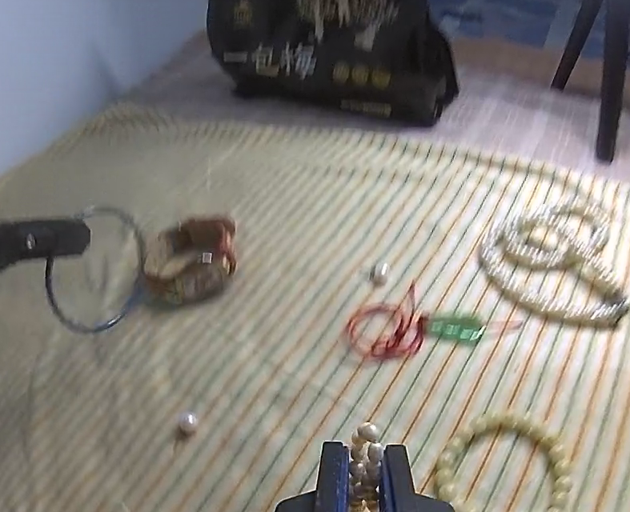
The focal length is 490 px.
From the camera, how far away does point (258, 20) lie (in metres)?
0.43

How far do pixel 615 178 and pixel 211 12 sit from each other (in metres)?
0.40

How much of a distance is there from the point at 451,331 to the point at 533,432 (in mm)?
69

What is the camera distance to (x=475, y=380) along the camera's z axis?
0.720ft

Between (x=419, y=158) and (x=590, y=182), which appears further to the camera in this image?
(x=419, y=158)

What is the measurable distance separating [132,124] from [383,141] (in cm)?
27.8

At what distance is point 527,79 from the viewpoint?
0.45 meters

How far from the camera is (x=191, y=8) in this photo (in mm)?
641

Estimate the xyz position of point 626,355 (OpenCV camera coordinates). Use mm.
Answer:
(159, 46, 212)

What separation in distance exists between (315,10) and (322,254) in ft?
0.75

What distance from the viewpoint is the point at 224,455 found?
217 mm

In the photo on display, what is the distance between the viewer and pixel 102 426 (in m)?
0.24

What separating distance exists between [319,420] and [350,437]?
1.8 cm

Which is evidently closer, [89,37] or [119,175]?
[119,175]

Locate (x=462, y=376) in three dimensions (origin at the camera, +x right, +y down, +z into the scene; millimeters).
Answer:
(70, 57, 222)

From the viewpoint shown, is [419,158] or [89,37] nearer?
[419,158]

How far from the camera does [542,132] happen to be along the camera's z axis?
37.3 cm

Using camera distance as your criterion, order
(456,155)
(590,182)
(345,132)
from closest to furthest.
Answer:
(590,182) → (456,155) → (345,132)

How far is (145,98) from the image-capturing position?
55.5 cm

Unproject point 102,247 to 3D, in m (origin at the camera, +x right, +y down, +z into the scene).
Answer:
(-0.161, -0.010, 0.349)

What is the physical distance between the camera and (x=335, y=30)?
15.36 inches

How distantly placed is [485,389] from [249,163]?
0.26 meters

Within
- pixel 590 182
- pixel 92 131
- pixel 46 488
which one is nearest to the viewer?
pixel 46 488
